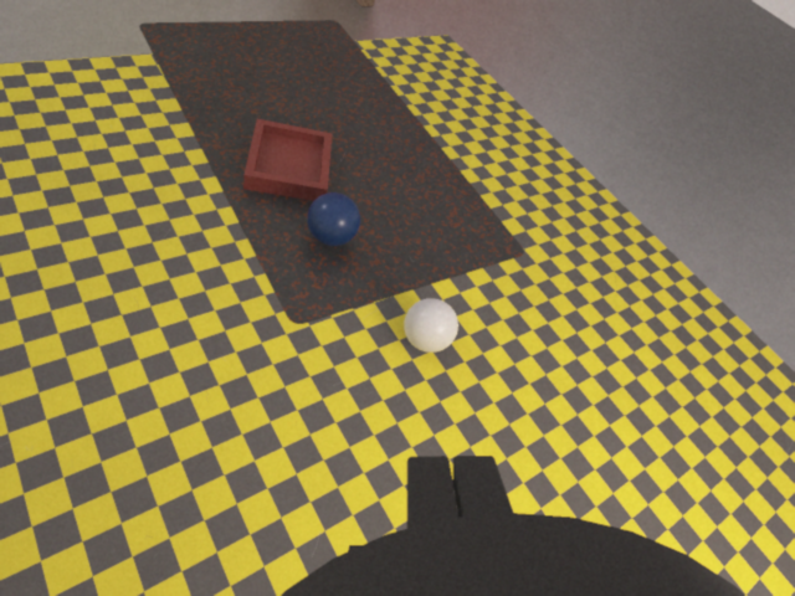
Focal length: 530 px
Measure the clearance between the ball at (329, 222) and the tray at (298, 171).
2 cm
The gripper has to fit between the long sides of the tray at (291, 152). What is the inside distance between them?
6 cm
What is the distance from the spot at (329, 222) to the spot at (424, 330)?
11 cm
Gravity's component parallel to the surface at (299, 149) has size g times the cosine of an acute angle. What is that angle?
90°
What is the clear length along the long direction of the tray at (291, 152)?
7 cm
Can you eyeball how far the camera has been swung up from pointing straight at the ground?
40°
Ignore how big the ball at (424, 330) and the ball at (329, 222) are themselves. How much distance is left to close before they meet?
8 cm
